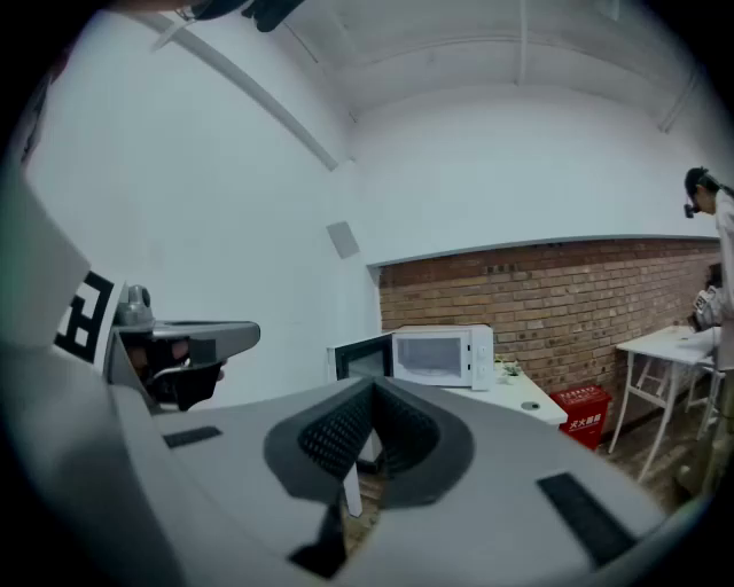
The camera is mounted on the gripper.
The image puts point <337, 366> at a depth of 0.465 meters.
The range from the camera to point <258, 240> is 0.606 meters.
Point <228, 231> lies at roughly 0.493 meters from the camera.
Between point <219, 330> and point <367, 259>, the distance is 1.008 meters.
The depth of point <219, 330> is 0.116 meters.
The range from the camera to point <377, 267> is 1.217 meters.
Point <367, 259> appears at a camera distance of 1.092 meters.
